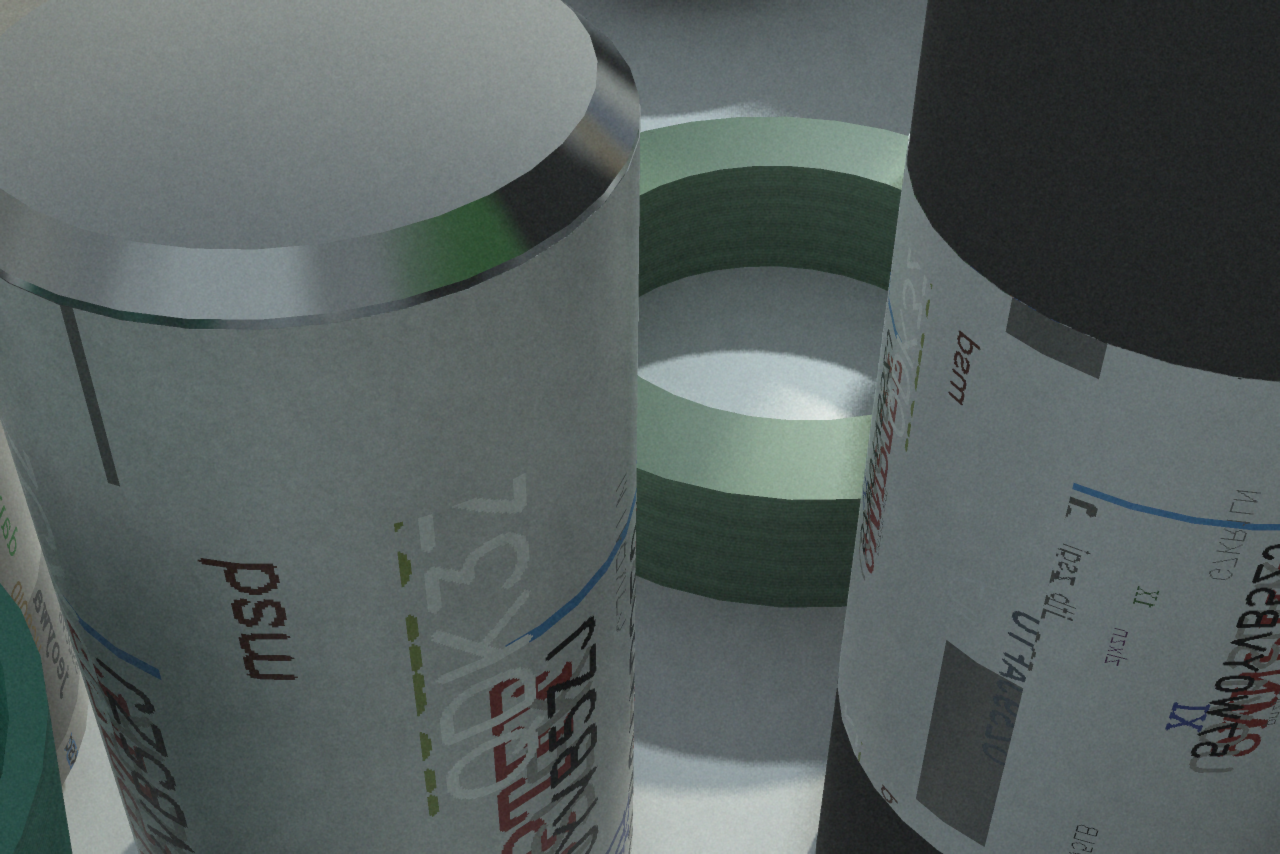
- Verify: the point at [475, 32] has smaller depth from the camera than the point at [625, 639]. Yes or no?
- yes
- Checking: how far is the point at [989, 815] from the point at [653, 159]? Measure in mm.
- 179 mm
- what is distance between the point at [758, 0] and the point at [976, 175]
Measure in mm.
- 303 mm
